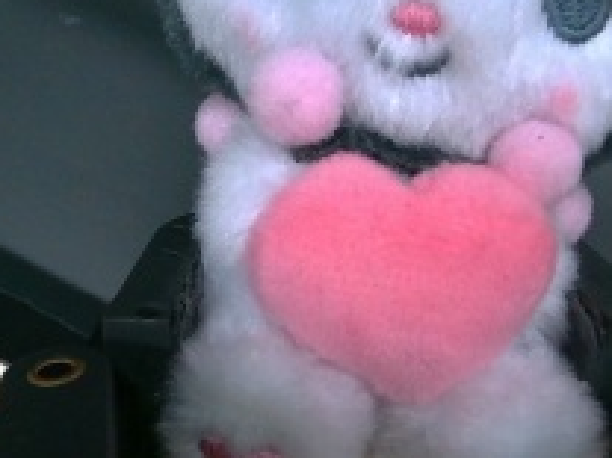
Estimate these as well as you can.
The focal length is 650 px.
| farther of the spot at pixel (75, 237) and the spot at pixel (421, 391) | the spot at pixel (75, 237) |
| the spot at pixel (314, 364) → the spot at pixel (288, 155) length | 0.024m |
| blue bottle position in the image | not in view |
